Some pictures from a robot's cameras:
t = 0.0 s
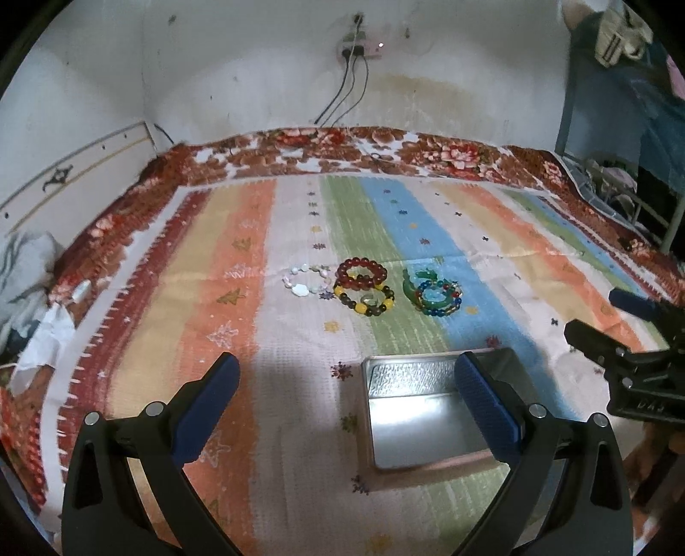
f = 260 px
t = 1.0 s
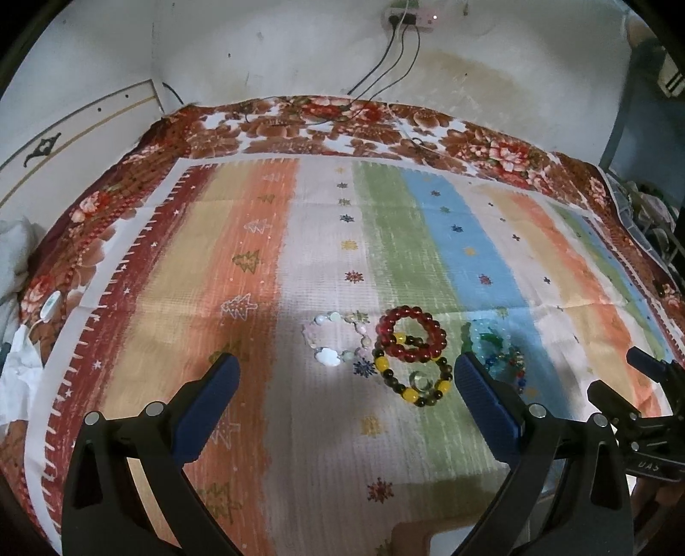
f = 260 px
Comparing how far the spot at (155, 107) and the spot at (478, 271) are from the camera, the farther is the spot at (155, 107).
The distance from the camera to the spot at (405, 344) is 26 cm.
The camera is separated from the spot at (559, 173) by 74 cm.
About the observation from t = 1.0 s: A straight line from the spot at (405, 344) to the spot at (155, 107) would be 115 cm long.
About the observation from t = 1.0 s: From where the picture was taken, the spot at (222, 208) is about 39 cm away.
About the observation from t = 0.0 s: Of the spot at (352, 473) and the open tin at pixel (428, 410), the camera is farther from the open tin at pixel (428, 410).
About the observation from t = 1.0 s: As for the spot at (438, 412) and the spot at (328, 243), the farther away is the spot at (328, 243).
